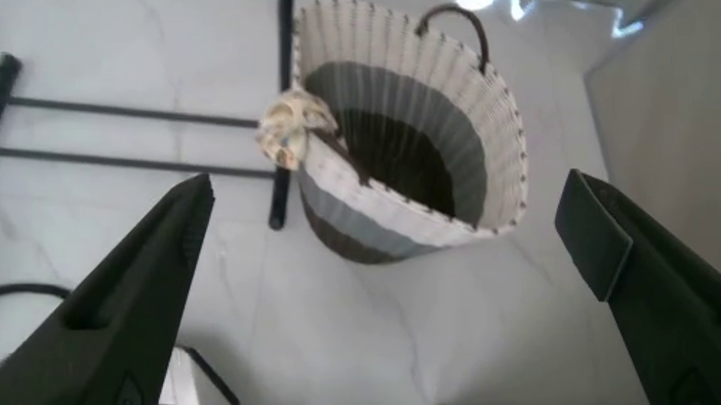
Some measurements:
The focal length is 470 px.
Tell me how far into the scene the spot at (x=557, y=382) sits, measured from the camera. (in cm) The spot at (x=557, y=382) lies at roughly 110.5 centimeters from the camera.
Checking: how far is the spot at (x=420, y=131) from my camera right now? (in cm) The camera is separated from the spot at (x=420, y=131) by 108.6 centimeters.
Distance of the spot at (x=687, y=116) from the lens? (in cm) The spot at (x=687, y=116) sits 114.6 centimeters from the camera.
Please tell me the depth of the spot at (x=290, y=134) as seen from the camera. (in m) Measured from the camera, the spot at (x=290, y=134) is 0.705 meters away.
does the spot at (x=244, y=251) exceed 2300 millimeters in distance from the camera No.
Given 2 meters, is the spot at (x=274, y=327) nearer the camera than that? Yes.
